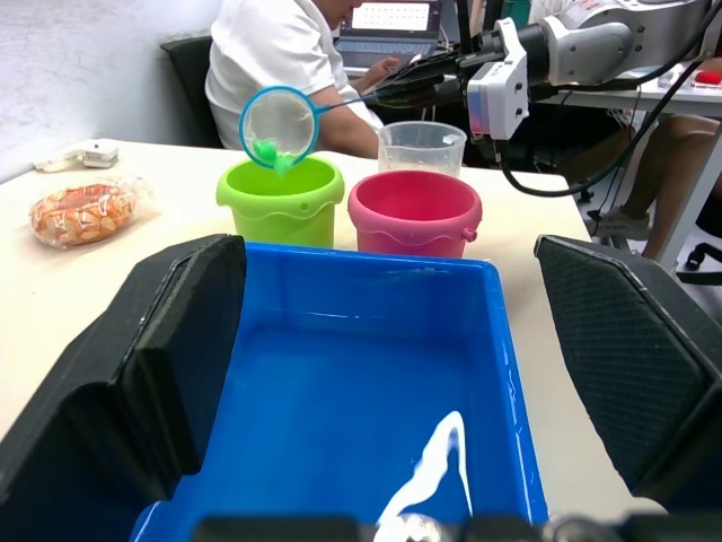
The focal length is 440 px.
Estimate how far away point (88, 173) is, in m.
0.629
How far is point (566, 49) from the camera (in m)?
0.300
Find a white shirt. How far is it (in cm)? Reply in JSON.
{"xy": [269, 42], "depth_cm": 80.4}
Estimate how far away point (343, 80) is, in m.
0.924
